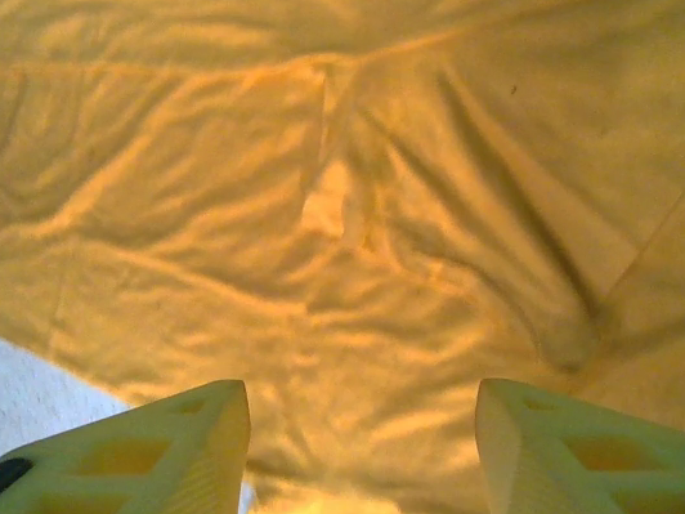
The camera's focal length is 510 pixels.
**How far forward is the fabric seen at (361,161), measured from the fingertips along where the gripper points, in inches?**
Around 7.2 in

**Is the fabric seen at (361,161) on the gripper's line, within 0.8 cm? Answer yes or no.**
No

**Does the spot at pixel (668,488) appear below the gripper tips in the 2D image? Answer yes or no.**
Yes

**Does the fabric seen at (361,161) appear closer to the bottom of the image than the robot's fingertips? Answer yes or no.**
No

